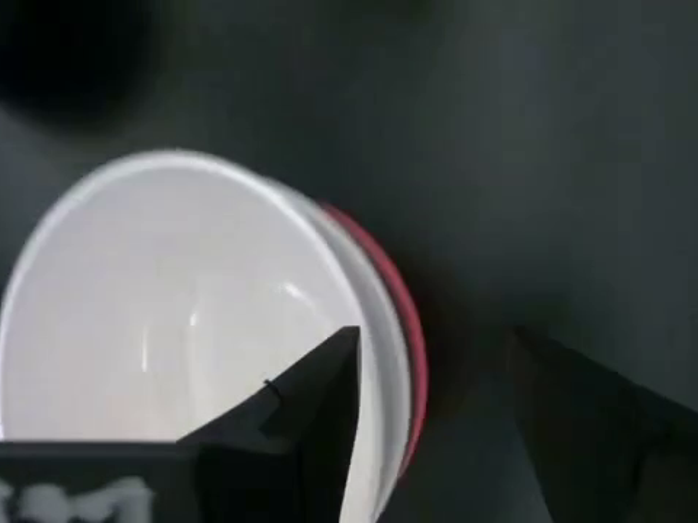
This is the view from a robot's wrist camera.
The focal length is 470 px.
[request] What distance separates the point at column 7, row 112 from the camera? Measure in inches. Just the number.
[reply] 13.6
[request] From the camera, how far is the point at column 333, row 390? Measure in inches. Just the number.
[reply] 3.0
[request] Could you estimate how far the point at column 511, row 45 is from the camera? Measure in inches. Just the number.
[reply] 9.1
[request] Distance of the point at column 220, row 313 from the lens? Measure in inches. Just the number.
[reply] 8.6
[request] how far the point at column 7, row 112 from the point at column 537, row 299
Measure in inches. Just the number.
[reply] 14.7
